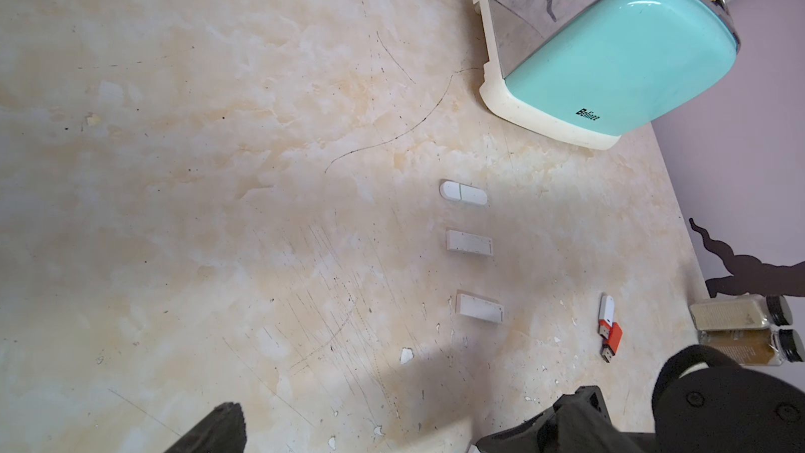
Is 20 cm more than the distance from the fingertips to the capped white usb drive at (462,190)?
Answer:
no
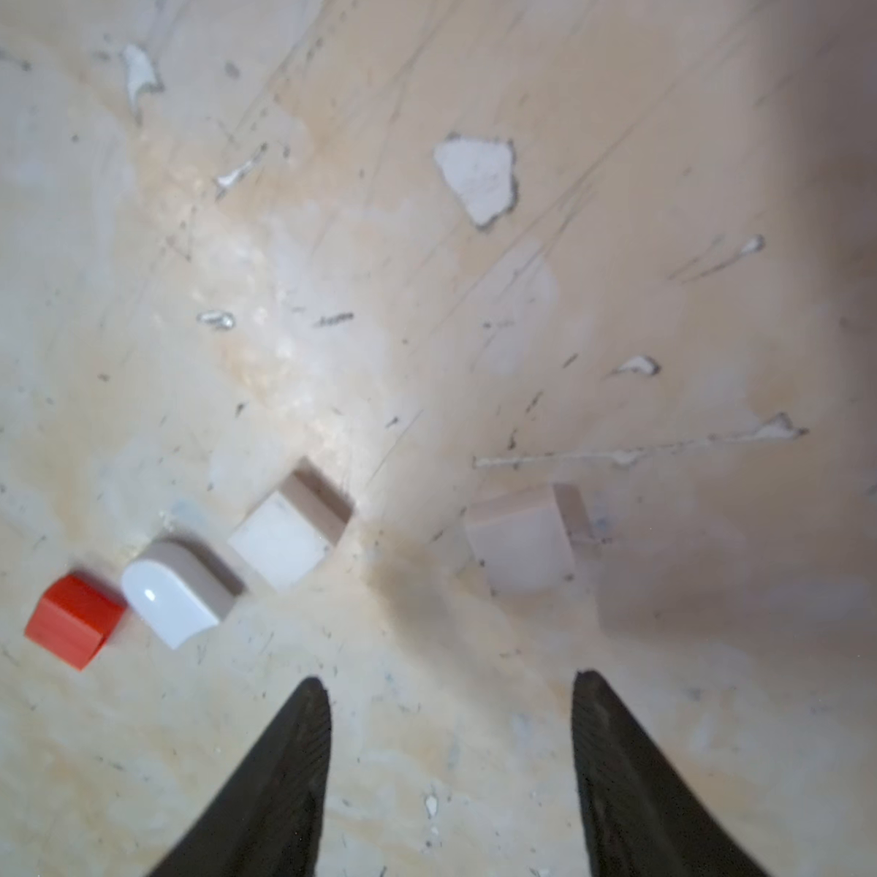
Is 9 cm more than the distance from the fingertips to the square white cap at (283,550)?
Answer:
yes
